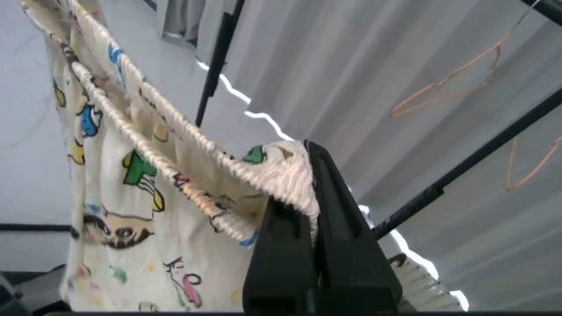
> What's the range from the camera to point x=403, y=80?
I'd estimate 1.22 m.
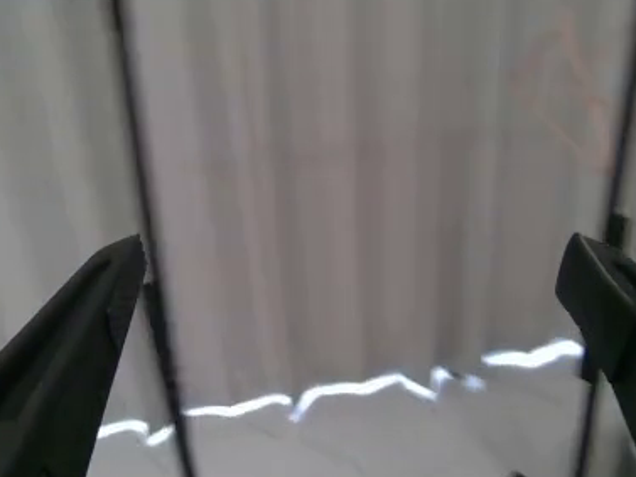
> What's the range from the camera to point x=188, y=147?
I'd estimate 1.33 m.
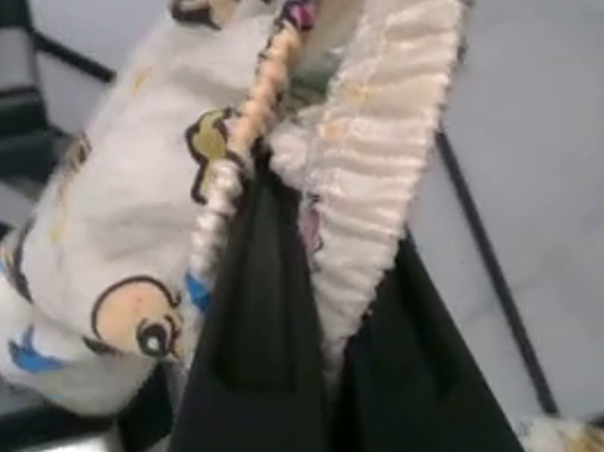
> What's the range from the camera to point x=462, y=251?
I'd estimate 1.28 m.
